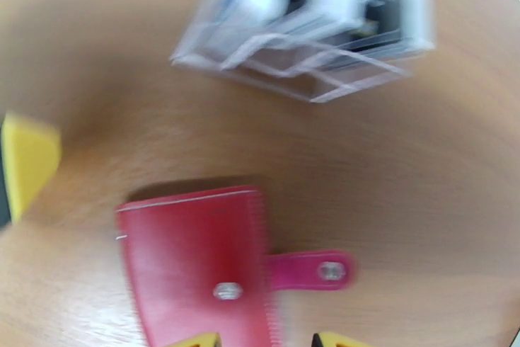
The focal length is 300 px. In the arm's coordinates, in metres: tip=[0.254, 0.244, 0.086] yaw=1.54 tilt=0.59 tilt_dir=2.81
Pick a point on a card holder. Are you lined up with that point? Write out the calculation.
Card holder: pixel (190, 264)
Spot straight below the gripper: (258, 287)
Offset right in the image ≈ -0.036 m
Offset up in the image ≈ 0.013 m
Image right, in the arm's axes = (cos(yaw), sin(yaw)) = (cos(1.54), sin(1.54)) = (0.031, 1.000)
Image up, in the arm's axes = (-sin(yaw), cos(yaw)) = (-1.000, 0.031)
Move = offset right × image right + offset up × image up = -0.036 × (0.031, 1.000) + 0.013 × (-1.000, 0.031) = (-0.014, -0.036) m
New position = tip + move = (0.254, 0.244) + (-0.014, -0.036) = (0.240, 0.208) m
Length of the move = √((-0.014)² + (-0.036)²) = 0.039 m
Lined up (within 0.02 m)? 0.039 ≥ 0.02, so no
